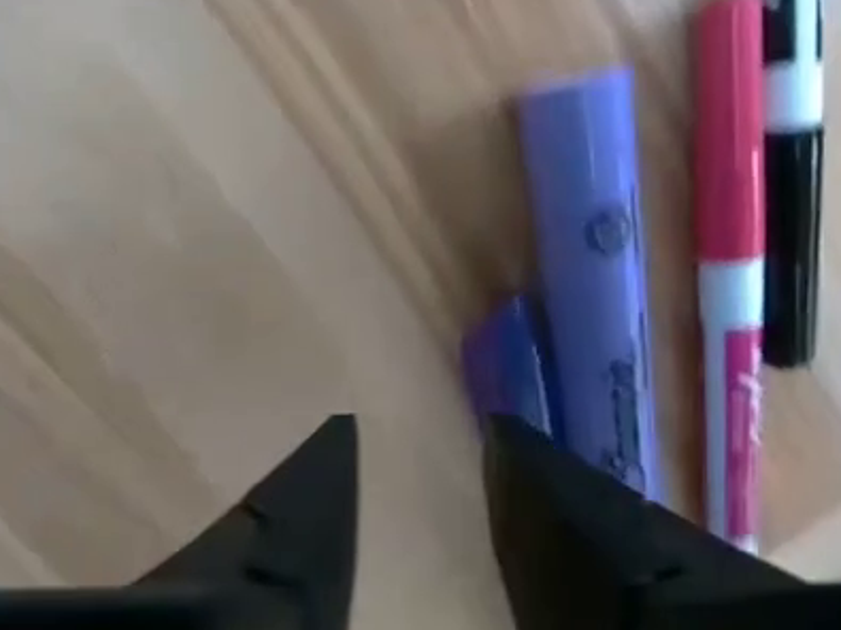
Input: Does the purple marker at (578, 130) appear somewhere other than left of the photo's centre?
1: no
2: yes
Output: 2
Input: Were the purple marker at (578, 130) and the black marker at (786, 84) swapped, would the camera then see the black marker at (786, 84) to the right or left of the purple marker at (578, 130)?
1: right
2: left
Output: 2
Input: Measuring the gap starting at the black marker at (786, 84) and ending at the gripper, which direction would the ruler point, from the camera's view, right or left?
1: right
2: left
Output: 2
